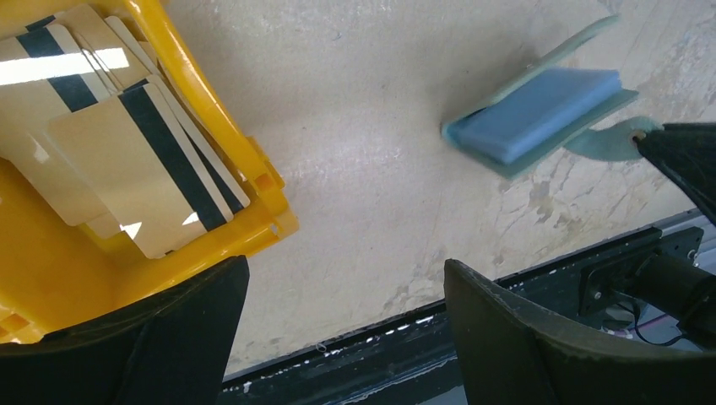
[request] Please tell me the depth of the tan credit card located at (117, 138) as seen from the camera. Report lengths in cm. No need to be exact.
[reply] approximately 18 centimetres
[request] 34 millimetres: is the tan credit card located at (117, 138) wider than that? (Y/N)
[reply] Y
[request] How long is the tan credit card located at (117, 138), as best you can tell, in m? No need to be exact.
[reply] approximately 0.09 metres
